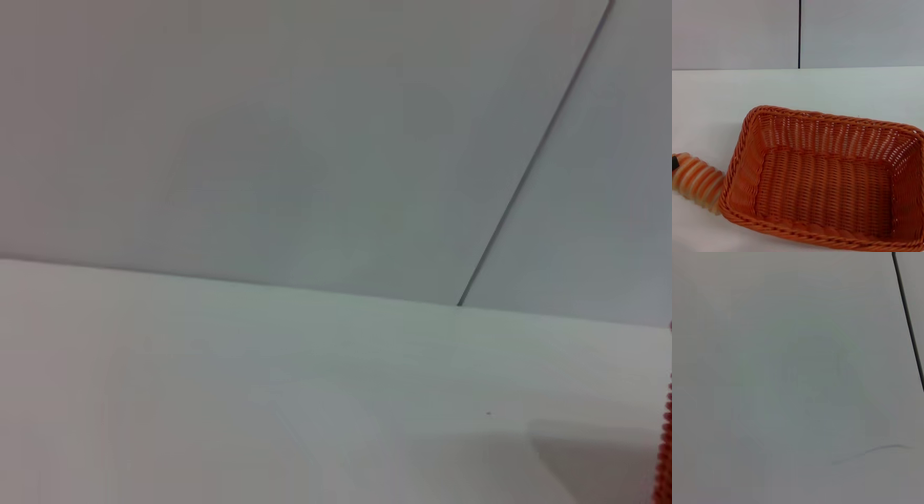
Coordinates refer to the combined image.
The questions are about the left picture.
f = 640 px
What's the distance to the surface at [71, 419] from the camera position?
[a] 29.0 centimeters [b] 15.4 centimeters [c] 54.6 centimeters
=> [a]
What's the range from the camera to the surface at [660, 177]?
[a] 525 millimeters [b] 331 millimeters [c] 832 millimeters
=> [a]
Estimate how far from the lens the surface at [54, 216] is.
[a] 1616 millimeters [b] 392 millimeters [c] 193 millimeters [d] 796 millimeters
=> [b]
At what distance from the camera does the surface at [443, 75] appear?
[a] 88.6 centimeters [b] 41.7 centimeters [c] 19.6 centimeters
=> [b]
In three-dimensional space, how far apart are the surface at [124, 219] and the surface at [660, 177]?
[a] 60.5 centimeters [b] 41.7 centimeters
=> [b]
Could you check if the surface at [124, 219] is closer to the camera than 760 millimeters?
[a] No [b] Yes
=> [b]
